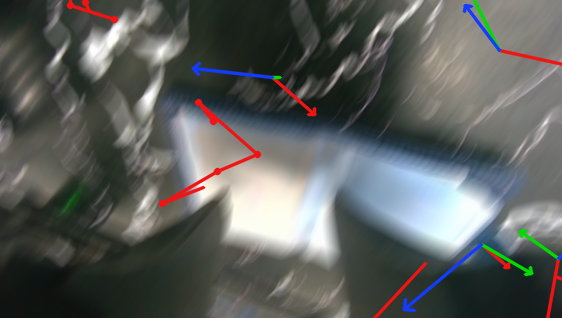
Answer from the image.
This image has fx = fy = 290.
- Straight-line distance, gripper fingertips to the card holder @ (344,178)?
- 1.4 in
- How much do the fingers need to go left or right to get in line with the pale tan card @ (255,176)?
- left: 0.5 in
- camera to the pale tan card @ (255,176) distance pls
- 6.0 in
